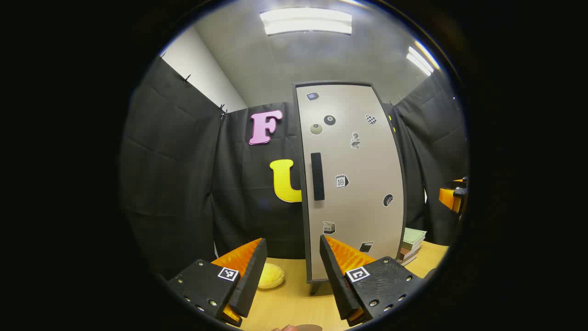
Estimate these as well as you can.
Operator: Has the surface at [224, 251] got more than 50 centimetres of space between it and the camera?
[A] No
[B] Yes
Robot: B
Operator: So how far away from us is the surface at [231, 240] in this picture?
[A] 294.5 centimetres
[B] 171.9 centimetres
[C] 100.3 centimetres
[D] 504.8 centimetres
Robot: C
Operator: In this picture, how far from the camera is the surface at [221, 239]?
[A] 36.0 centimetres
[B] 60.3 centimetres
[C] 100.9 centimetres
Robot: C
